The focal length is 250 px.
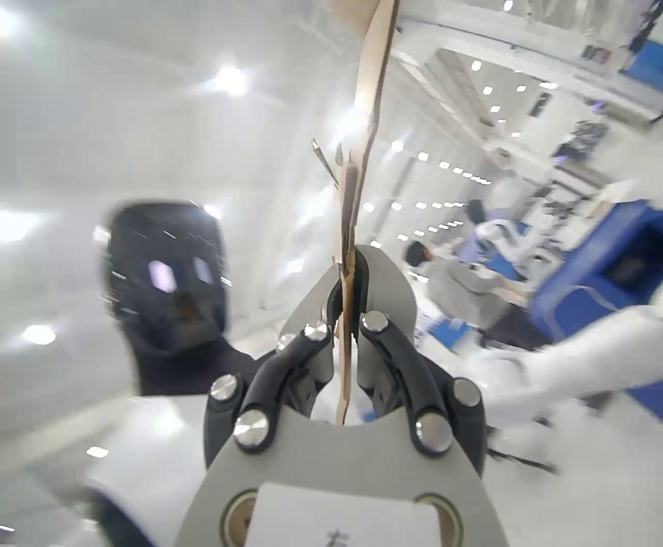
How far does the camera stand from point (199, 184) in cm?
324.0

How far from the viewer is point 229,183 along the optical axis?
3.475m

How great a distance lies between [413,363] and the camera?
0.073 metres

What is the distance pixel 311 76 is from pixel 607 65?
14.210 ft

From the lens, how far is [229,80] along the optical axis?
2908mm

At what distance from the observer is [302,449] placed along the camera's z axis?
55 millimetres

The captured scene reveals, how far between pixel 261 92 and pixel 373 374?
3988mm

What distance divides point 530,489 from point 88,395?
5.483 m

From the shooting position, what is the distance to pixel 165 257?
314 mm

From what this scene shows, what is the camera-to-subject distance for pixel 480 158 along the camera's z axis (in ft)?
21.246

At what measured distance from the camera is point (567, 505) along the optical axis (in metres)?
1.117

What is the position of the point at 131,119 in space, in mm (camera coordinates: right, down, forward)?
(-2333, -1524, 2482)

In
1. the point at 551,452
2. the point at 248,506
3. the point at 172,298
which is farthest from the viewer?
the point at 551,452

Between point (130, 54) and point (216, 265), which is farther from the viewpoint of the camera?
point (130, 54)

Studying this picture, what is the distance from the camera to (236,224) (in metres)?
3.824

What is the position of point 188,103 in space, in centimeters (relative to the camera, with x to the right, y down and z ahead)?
(-183.9, -183.5, 275.9)

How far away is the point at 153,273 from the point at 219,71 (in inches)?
141.44

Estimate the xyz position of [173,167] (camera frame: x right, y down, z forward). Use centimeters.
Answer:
(-213.8, -115.6, 296.1)

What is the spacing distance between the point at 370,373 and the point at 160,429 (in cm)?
28.8

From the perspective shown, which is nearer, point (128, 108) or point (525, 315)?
point (525, 315)

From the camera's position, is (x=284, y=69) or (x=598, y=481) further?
(x=284, y=69)

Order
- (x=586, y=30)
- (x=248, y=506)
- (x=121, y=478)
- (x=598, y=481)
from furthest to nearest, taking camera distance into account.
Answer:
1. (x=586, y=30)
2. (x=598, y=481)
3. (x=121, y=478)
4. (x=248, y=506)

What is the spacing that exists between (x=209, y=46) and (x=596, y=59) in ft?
17.594
